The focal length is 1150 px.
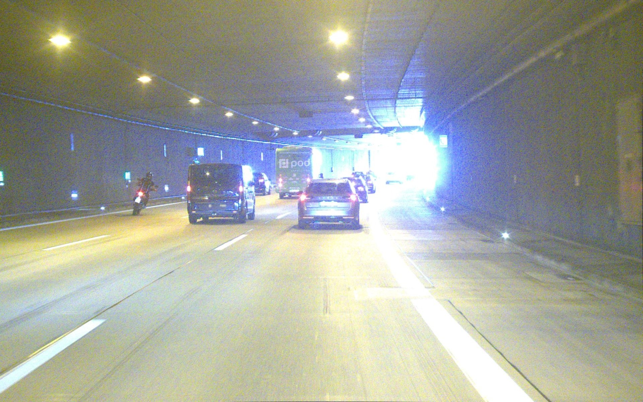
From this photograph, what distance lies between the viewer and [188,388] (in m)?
8.27

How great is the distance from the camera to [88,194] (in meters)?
48.2

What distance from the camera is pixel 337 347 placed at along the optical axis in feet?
34.0

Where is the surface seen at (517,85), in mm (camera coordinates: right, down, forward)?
(5613, -3122, 32417)

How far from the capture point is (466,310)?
43.5 feet

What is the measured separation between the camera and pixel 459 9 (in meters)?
25.3

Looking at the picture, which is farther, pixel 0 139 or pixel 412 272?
pixel 0 139

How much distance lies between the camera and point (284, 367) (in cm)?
917

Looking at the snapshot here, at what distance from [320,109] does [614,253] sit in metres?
43.6

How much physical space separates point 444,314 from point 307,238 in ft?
50.4

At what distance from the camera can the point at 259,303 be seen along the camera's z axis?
1386 cm

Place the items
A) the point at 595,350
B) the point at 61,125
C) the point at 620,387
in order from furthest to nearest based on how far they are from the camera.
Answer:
the point at 61,125 → the point at 595,350 → the point at 620,387

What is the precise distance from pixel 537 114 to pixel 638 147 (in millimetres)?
10072

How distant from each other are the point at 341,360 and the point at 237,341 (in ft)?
4.49

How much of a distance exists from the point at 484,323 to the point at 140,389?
4.80 m

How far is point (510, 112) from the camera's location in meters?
34.2

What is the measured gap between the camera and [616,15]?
1869 centimetres

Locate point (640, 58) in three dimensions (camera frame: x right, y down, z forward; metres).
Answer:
(5.14, -2.20, 18.36)

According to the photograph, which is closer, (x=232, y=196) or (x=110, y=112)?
(x=232, y=196)

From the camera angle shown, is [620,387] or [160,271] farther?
[160,271]

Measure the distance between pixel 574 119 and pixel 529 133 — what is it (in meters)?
6.26

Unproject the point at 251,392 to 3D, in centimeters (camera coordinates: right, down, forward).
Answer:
(-48, 138, 814)

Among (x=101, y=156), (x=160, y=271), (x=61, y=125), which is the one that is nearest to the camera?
(x=160, y=271)
